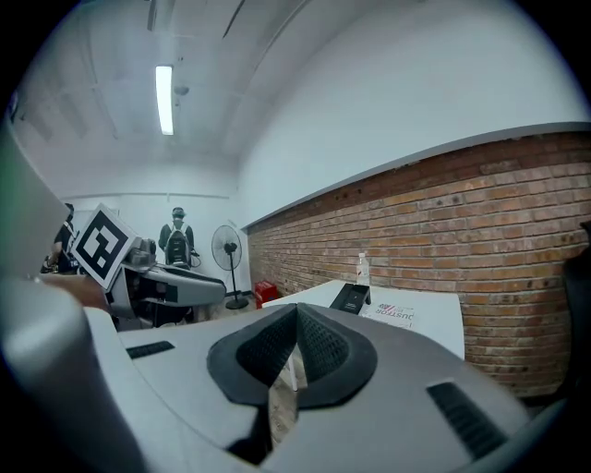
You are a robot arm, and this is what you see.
The distance from the camera to the point at [362, 321] is 0.08 m.
From the viewpoint, the point at [282, 255] is farther than the point at [332, 155] by approximately 0.86 m.
The point at [362, 321] and the point at [317, 324] are 0.03 m apart.
The distance between the lens and the point at [246, 256] is 2.91 m.
The z-distance from the camera to the point at [214, 210] is 2.67 m.
Between the point at [174, 200] and the point at [317, 324], the one more in the foreground is the point at [317, 324].
The direct distance between the point at [174, 200] and the point at [282, 255] works out to 2.47 m.
